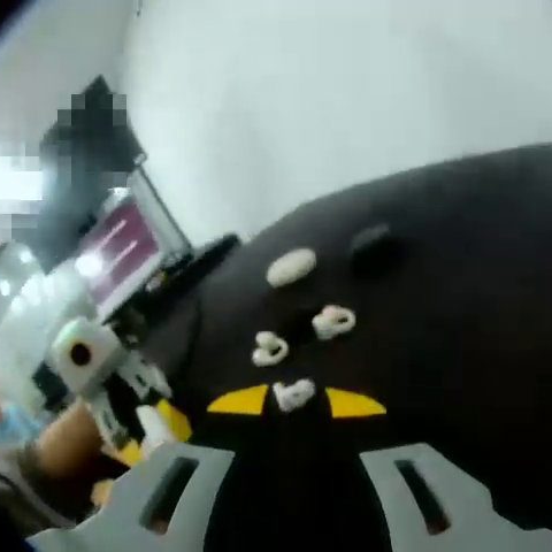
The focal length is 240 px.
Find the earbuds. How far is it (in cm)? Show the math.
Pixel: (269, 345)
Endpoints: (270, 331), (270, 365)
Size in the image = 365 - 331 = 34 px
Actual size ≈ 2.6 cm
Depth = focal length × actual size / size in the image = 240 × 2.6 / 34 = 18.4 cm
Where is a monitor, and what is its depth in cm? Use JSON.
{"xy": [117, 246], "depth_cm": 59.2}
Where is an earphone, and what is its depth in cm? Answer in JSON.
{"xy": [293, 393], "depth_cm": 12.2}
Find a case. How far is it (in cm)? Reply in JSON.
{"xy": [154, 426], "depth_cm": 9.8}
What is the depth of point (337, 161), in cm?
60.5
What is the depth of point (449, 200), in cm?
24.0
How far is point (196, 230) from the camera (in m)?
1.71
